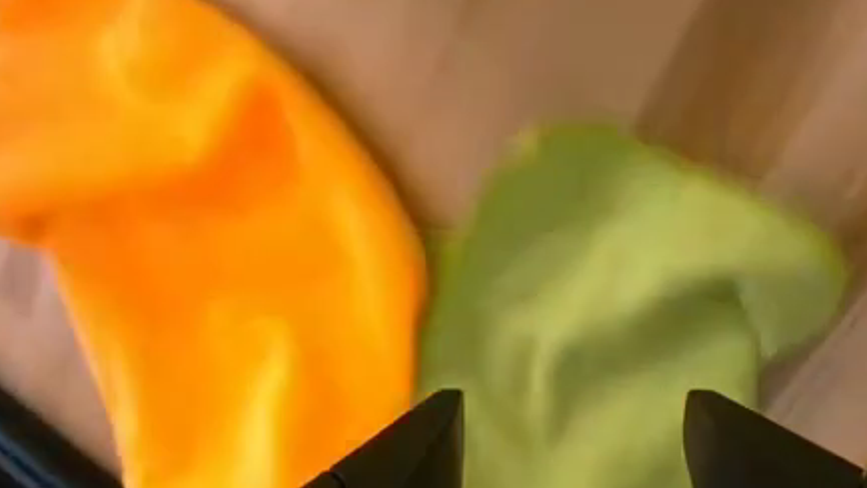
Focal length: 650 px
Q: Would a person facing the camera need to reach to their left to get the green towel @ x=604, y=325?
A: Yes.
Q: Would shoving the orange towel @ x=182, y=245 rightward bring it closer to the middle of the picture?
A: Yes.
